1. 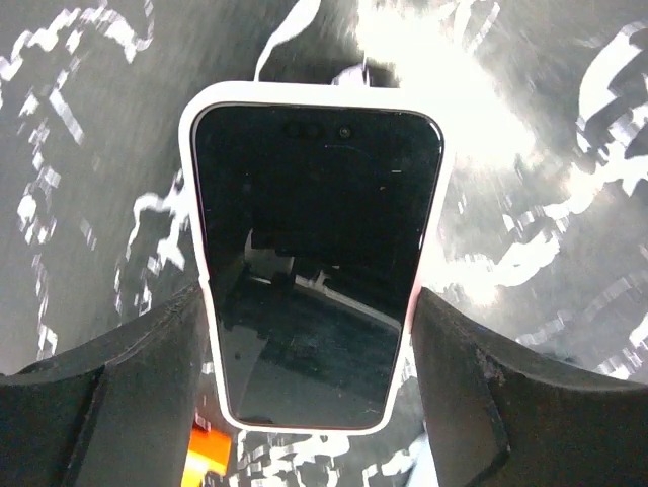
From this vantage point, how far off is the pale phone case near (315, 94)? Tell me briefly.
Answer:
Roughly 10.2 centimetres.
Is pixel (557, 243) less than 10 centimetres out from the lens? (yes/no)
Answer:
No.
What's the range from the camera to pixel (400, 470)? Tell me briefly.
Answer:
Somewhere near 25.3 centimetres.
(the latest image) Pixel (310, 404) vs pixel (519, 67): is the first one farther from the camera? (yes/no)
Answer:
Yes.
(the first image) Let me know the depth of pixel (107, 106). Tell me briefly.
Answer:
13.8 centimetres.
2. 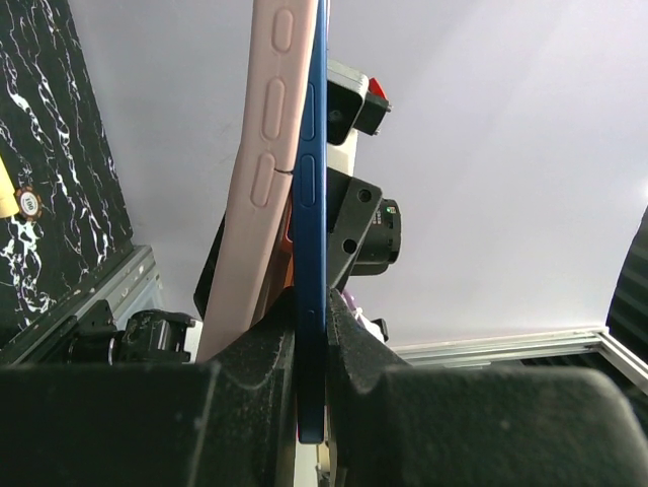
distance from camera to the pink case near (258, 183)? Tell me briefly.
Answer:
Estimated at 9.2 centimetres.
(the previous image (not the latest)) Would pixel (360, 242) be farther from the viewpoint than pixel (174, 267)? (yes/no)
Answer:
No.
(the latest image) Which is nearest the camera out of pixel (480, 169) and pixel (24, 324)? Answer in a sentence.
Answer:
Pixel (24, 324) is the nearer one.
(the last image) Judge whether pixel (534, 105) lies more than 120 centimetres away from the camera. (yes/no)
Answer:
No.
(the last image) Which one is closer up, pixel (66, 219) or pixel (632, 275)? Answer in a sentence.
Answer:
The closer one is pixel (66, 219).
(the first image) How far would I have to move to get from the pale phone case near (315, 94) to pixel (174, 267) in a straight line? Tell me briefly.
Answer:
Looks like 10.6 centimetres.
